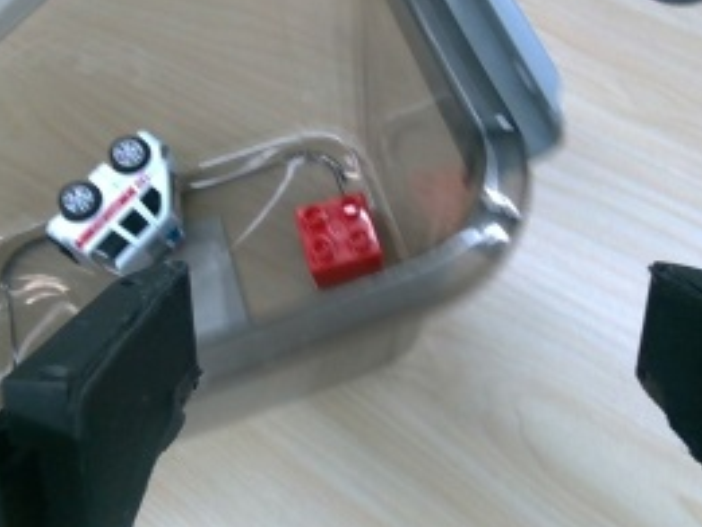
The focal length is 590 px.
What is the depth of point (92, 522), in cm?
6.6
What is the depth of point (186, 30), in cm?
32.4
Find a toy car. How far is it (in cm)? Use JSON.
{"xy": [111, 205], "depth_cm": 24.0}
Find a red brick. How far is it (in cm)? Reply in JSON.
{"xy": [337, 240], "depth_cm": 25.0}
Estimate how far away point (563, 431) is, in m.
0.23
